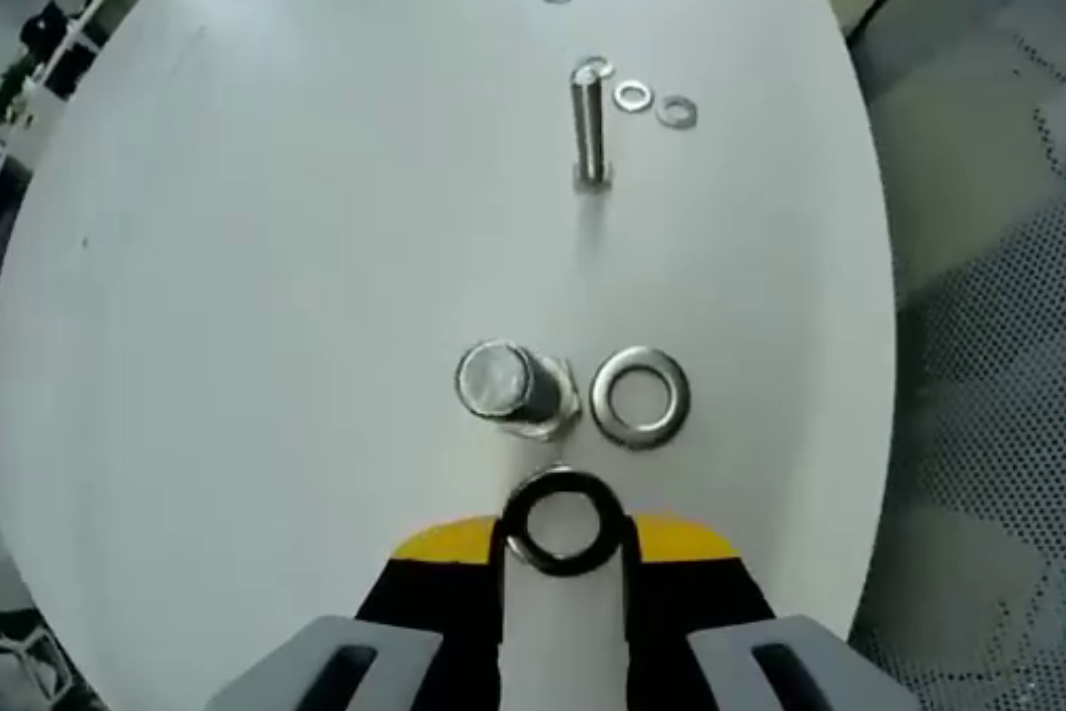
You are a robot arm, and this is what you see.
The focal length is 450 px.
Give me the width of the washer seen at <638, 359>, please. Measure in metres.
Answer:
around 0.04 m
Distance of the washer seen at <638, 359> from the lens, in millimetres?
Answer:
around 167 mm
